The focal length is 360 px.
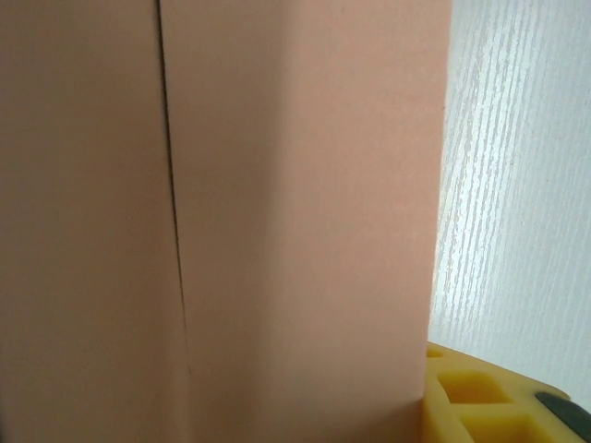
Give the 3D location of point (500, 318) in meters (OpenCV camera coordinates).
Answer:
(0.093, 0.043, 0.160)

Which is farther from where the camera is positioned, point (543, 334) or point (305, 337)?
point (543, 334)

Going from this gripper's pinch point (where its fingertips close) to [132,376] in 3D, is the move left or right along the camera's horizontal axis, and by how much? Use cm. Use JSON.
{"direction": "left", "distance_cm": 2.7}

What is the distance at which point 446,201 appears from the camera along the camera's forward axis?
0.487 feet

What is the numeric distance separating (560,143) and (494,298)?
0.069 m

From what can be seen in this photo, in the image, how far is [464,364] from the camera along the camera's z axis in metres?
0.073

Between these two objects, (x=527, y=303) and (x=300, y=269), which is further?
(x=527, y=303)

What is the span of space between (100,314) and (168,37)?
4.2 centimetres

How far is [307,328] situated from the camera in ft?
0.198

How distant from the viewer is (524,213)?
0.150 meters

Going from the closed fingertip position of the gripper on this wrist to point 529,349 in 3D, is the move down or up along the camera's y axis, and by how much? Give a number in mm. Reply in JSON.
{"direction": "down", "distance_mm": 24}

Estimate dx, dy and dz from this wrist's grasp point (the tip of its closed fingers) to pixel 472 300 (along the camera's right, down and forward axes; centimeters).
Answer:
(7.7, 0.0, 6.5)

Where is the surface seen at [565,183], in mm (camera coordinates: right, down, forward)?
(112, -16, 147)

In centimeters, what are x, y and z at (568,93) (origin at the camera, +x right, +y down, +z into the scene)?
(10.8, -5.0, 14.0)

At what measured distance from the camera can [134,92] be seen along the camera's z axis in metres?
0.050

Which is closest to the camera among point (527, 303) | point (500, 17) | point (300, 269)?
point (300, 269)

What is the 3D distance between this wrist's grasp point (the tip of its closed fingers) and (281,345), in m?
0.036

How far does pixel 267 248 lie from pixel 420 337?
0.030m

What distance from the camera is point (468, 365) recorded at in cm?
7.2

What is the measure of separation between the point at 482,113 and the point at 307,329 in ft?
0.410

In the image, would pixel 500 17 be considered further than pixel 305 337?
Yes

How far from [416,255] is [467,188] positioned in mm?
106

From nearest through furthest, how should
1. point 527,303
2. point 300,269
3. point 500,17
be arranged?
point 300,269 < point 500,17 < point 527,303

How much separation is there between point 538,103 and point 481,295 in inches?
3.23

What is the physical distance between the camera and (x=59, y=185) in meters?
0.050

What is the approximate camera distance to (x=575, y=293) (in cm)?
15.8

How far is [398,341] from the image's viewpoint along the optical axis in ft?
0.199
